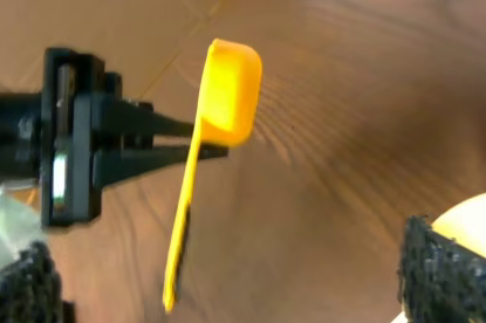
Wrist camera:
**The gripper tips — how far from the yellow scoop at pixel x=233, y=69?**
12.6 centimeters

